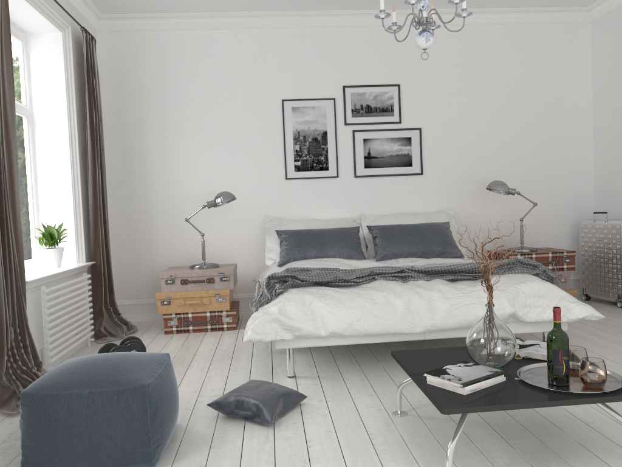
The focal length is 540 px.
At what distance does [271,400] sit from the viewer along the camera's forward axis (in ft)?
8.84

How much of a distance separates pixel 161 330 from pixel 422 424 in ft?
10.1

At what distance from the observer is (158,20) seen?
209 inches

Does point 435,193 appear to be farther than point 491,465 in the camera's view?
Yes

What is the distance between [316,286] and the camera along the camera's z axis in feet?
12.4

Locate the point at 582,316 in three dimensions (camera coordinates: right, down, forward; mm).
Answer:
(1632, 499, 3242)

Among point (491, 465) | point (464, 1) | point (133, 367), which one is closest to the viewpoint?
point (491, 465)

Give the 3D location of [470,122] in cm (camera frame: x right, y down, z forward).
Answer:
(167, -116, 564)

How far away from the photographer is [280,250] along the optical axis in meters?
4.99

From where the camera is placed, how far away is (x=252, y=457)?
2297 mm

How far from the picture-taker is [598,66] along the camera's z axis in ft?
18.4

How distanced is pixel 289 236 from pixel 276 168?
0.86 meters

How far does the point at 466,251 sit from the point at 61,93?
163 inches

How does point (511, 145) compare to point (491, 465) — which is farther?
point (511, 145)

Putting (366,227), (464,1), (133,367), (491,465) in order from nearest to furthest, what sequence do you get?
1. (491,465)
2. (133,367)
3. (464,1)
4. (366,227)

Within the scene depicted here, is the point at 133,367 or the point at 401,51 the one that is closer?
the point at 133,367

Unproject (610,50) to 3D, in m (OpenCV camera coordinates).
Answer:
(3.01, -1.84, 5.41)

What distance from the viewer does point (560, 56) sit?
5692 millimetres

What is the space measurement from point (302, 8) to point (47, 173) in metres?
2.84

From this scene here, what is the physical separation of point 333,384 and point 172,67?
3680 mm

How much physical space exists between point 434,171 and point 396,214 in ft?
2.27

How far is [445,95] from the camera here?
18.4ft

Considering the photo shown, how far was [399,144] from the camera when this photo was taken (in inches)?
220
